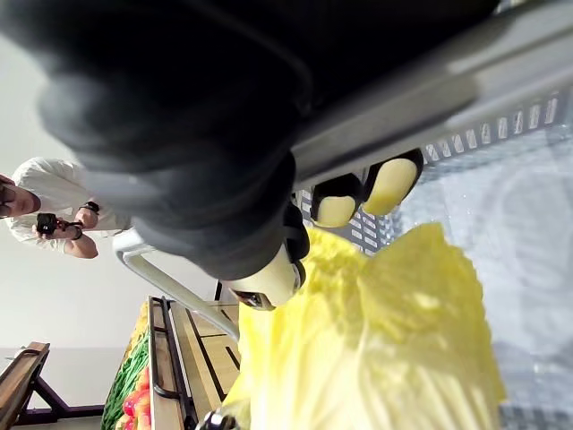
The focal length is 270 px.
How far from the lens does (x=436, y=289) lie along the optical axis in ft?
0.428

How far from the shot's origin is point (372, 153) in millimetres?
83

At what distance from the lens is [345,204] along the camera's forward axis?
0.109 m

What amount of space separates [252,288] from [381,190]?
0.209 ft

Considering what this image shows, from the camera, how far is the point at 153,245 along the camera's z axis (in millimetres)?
70

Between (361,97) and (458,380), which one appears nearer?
(361,97)

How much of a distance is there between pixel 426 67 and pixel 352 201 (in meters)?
0.053

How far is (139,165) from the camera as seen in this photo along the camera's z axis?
5.0 cm

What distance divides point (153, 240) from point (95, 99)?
0.114 ft

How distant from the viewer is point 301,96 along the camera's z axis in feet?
0.200

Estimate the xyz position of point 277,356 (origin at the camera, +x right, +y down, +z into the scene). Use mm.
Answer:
(-1, 63, 130)

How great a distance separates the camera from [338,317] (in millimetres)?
130

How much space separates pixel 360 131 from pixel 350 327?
0.090m

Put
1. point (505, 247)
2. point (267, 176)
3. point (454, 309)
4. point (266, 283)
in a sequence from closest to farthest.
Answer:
point (267, 176), point (266, 283), point (454, 309), point (505, 247)

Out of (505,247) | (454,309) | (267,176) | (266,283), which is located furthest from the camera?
(505,247)

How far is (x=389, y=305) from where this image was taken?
0.415ft

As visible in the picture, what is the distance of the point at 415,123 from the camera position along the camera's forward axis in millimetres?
74

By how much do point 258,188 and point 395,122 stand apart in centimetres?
4.3

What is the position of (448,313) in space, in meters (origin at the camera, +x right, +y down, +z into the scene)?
(0.078, 0.040, 0.125)

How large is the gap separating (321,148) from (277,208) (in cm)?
2.5

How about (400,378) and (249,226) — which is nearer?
(249,226)

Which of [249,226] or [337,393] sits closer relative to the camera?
[249,226]

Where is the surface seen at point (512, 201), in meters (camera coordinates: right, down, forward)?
(0.243, -0.026, 0.280)
